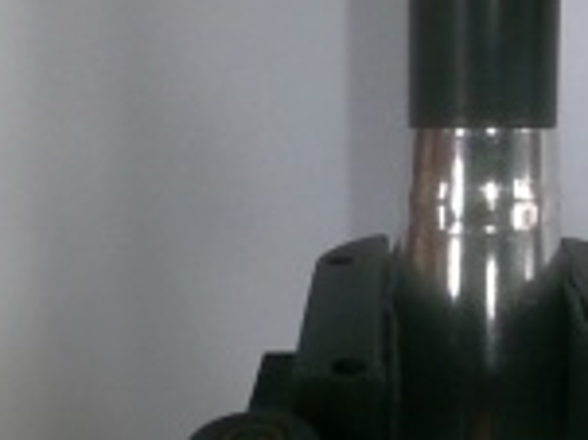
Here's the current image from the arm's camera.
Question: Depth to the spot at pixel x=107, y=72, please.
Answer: That's 15.6 cm.

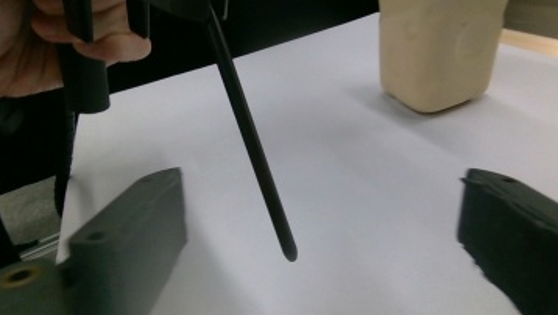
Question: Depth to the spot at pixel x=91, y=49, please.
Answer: That's 18.9 cm.

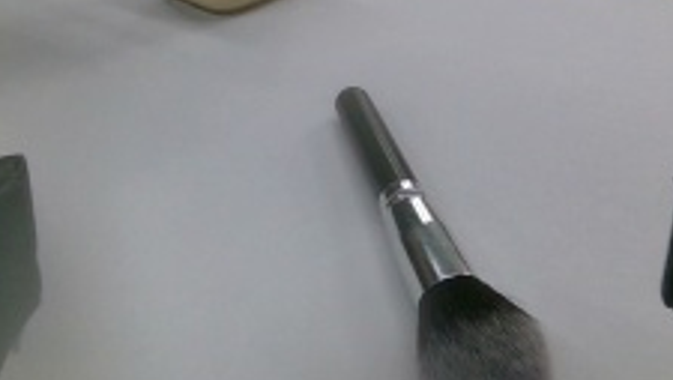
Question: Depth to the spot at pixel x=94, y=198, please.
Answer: That's 26.0 cm.

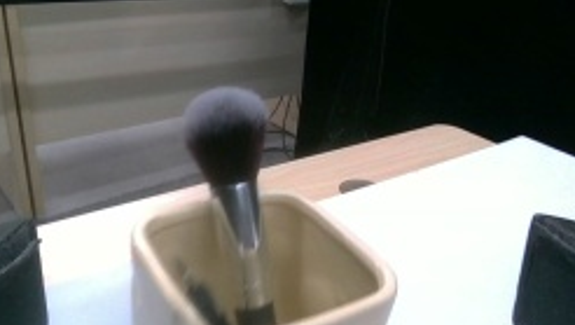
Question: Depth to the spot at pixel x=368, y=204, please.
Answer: That's 45.0 cm.

